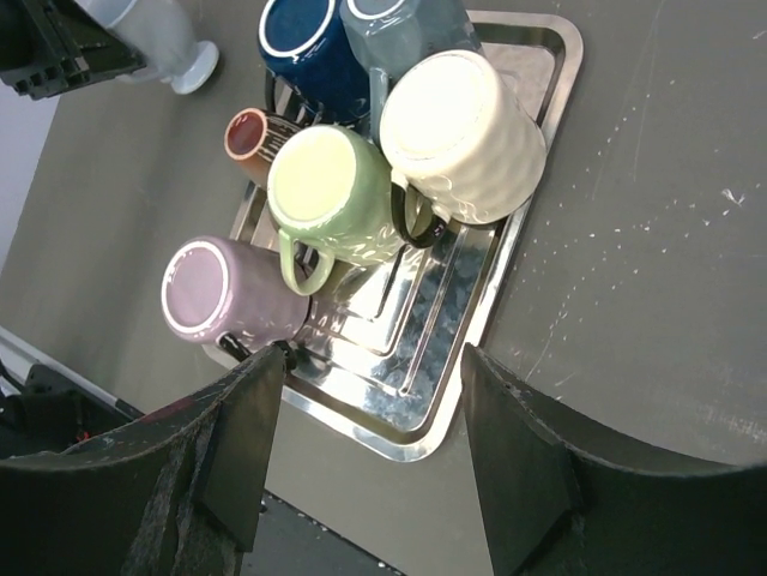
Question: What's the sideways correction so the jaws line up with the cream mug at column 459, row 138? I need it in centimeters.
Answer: right 5 cm

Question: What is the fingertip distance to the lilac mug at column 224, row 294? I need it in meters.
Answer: approximately 0.22 m

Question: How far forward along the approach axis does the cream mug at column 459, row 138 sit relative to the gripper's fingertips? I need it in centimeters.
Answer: approximately 16 cm

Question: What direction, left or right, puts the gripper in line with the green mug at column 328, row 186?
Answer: left

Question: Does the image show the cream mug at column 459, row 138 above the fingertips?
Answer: yes

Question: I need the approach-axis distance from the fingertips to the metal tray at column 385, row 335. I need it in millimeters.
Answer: approximately 133 mm

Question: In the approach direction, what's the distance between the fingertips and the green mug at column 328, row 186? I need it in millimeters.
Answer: approximately 170 mm

